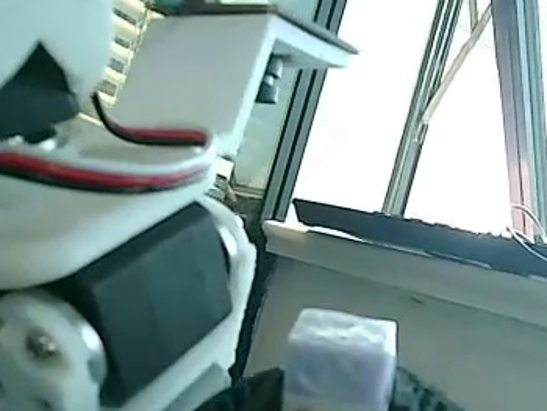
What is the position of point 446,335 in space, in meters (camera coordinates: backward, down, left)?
(-0.537, 0.102, -0.135)

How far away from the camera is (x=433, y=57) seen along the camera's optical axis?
839mm

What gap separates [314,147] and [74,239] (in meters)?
0.637

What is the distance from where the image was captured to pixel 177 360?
13.1cm

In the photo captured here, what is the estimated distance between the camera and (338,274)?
0.644m

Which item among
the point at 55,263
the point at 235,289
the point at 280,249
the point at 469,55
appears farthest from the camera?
the point at 469,55

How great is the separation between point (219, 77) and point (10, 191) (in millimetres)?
58

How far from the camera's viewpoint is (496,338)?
1.639 ft

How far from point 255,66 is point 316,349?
0.070m

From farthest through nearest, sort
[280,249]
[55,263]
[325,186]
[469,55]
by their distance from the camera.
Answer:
[469,55] → [325,186] → [280,249] → [55,263]

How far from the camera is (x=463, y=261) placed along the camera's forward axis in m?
0.508

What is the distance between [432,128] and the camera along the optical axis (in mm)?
851

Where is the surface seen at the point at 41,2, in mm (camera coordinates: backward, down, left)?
(-111, -29, 33)

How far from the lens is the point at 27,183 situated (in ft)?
0.379

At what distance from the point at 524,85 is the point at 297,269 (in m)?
0.419

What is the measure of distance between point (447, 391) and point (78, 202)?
46.4 centimetres

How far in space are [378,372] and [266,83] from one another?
0.313ft

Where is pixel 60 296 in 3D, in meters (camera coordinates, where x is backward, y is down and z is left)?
(-0.114, 0.014, 0.033)

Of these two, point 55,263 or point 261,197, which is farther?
point 261,197

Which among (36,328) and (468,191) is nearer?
(36,328)

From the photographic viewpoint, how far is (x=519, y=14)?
86.9 centimetres

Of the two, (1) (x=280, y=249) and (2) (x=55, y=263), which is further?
(1) (x=280, y=249)

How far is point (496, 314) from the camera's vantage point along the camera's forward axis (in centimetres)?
50.3
